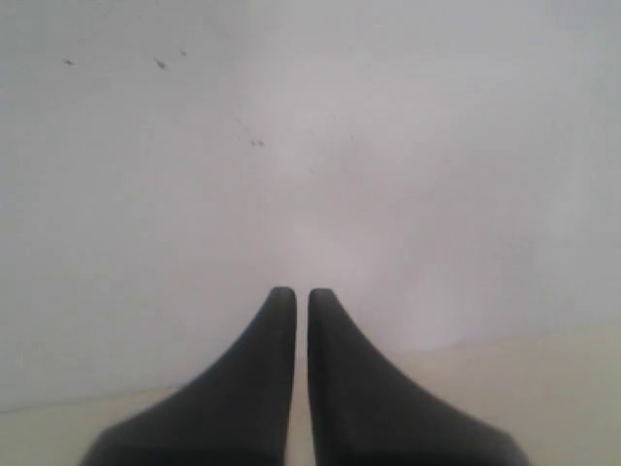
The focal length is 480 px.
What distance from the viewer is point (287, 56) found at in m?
0.498

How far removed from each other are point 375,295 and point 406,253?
2.58 inches

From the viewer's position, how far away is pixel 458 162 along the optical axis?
1.876 feet

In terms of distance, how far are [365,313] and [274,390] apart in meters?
0.551

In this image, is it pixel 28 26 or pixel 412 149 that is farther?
pixel 412 149

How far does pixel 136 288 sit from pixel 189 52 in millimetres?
258

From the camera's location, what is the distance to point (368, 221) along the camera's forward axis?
0.567 metres

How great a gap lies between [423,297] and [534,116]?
26.0 cm

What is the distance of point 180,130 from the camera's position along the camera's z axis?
19.46 inches

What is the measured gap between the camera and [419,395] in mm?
72

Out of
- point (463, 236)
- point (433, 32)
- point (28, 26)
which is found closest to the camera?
point (28, 26)

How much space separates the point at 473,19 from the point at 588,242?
342mm

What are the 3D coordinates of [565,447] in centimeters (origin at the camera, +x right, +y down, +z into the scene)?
(25.5, 23.4, 47.9)

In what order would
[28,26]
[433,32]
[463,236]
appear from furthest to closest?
[463,236]
[433,32]
[28,26]

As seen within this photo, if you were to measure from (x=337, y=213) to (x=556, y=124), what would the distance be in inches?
11.44

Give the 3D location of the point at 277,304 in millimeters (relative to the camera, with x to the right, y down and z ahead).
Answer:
(-7, 21, 107)

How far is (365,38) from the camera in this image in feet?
1.674

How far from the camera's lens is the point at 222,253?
538 millimetres

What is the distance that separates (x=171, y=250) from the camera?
1.722 feet

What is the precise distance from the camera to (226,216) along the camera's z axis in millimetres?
527

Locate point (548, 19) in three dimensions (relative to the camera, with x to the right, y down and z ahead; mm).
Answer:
(271, -216, 545)

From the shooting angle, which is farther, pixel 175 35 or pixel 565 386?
pixel 565 386

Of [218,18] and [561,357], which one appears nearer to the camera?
[218,18]
